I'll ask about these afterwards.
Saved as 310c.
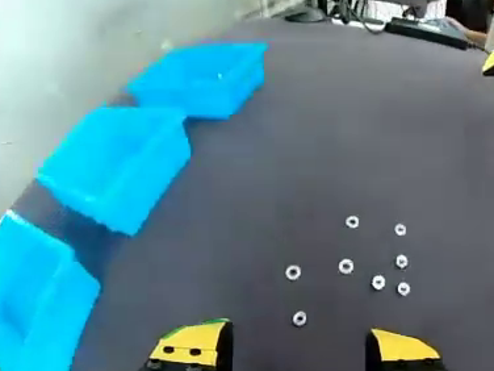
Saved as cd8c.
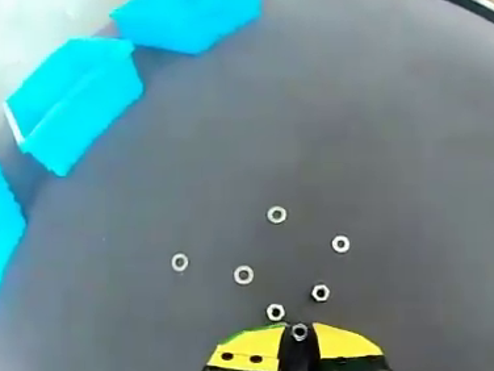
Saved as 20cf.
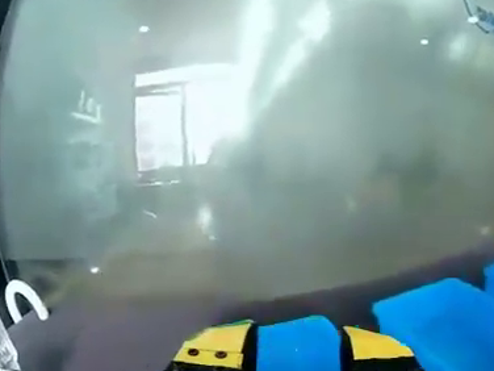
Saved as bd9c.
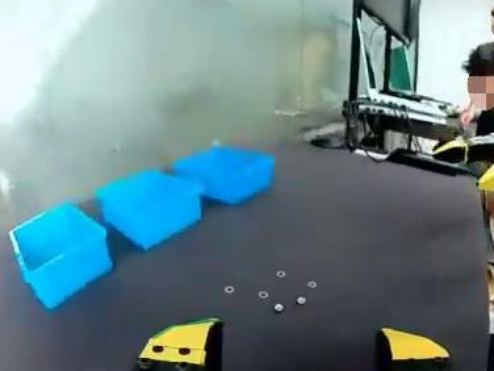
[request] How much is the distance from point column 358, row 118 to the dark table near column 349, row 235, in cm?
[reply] 44.8
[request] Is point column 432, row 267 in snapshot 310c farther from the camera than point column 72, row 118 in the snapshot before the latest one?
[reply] No
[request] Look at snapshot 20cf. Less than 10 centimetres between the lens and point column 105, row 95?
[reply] No
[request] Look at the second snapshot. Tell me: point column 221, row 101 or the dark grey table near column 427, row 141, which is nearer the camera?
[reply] dark grey table near column 427, row 141
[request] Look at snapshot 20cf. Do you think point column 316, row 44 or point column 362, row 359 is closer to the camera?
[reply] point column 362, row 359
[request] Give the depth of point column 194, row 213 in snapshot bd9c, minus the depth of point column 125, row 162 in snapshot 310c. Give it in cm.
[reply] 9.9
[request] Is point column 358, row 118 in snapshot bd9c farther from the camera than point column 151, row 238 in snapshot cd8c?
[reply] Yes
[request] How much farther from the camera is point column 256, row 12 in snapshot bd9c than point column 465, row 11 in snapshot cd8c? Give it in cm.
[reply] 50.3
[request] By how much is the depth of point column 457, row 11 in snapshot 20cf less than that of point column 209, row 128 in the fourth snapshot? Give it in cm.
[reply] 43.5
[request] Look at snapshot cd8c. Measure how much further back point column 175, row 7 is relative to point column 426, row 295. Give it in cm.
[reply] 22.1
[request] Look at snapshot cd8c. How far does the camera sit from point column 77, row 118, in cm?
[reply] 19.2
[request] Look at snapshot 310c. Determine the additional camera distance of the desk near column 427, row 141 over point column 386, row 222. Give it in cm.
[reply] 5.1
